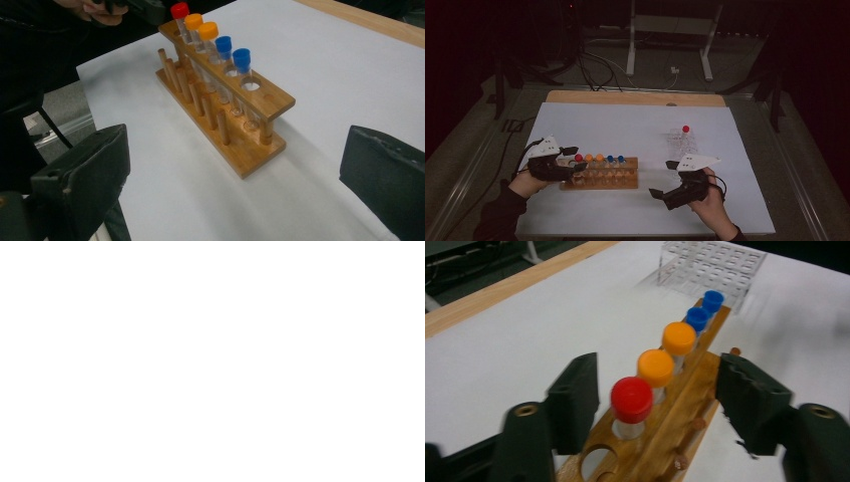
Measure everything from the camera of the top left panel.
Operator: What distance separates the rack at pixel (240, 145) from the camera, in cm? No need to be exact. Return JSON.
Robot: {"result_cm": 26}
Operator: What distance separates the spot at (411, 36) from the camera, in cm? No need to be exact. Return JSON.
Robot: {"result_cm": 40}
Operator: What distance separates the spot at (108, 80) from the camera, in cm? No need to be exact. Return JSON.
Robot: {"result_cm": 41}
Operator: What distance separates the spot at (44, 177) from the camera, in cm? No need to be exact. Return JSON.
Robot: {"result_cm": 5}
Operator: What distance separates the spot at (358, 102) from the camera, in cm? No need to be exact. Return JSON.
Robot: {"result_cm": 30}
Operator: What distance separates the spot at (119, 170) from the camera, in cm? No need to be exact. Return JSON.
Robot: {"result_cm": 8}
